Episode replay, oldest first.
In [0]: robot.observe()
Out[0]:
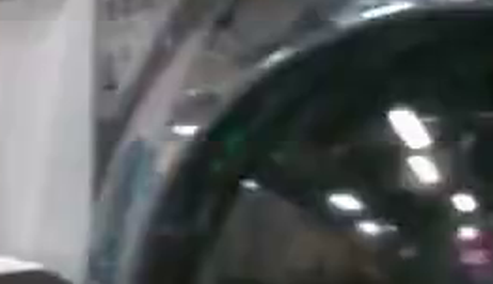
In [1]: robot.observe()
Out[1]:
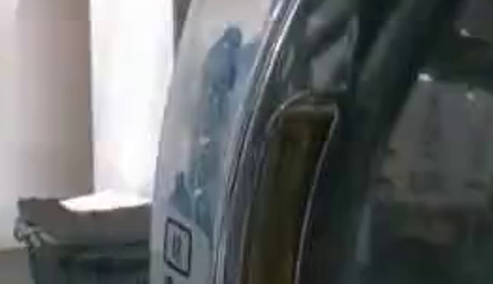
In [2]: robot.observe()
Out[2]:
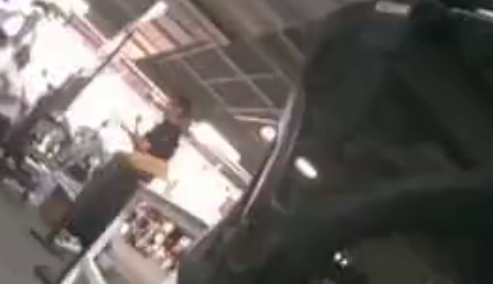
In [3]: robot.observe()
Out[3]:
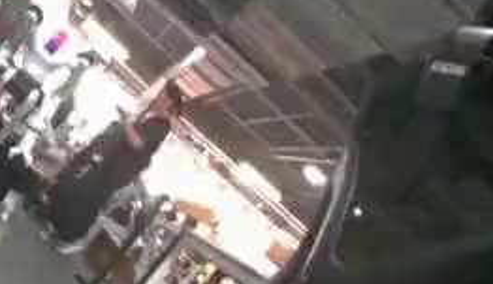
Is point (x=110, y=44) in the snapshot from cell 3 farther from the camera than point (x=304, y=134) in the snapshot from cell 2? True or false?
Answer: True
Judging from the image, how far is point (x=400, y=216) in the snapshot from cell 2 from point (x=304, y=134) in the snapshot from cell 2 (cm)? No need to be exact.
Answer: 19 cm
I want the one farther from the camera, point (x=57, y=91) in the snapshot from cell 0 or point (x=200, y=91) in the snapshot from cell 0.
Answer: Point (x=57, y=91) in the snapshot from cell 0
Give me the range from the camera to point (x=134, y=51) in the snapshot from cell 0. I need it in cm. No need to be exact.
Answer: 50 cm
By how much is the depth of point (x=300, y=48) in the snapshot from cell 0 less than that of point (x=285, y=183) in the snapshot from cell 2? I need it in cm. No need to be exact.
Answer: 47 cm
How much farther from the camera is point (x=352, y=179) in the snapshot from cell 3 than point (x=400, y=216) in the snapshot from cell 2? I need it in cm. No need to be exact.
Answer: 16 cm
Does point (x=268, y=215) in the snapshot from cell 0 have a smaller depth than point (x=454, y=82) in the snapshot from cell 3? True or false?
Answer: True
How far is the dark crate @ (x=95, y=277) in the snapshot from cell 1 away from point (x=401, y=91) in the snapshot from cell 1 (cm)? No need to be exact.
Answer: 141 cm
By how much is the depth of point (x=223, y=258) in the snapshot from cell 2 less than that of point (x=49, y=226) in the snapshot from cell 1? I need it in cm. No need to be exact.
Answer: 71 cm
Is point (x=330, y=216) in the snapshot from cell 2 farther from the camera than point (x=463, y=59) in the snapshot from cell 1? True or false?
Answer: True
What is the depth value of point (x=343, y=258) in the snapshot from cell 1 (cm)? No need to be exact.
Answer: 26 cm
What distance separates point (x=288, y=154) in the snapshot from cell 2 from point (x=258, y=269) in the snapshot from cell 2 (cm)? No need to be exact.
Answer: 17 cm
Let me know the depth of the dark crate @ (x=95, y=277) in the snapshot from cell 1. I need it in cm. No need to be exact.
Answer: 153 cm
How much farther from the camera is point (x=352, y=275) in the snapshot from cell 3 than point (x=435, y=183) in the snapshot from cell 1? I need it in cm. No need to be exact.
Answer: 56 cm
